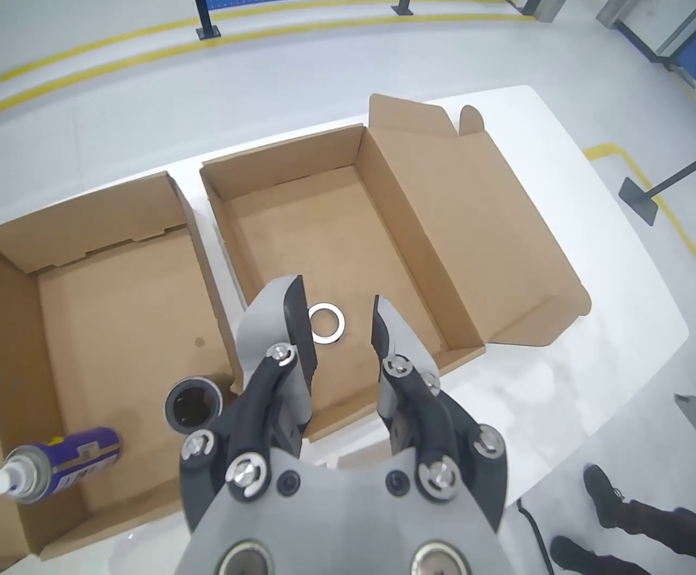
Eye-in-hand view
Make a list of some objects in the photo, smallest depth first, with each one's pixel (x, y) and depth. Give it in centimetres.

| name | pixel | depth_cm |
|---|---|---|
| black cylindrical cup | [192, 403] | 23.0 |
| open cardboard box | [106, 304] | 29.5 |
| open cardboard box | [411, 210] | 31.3 |

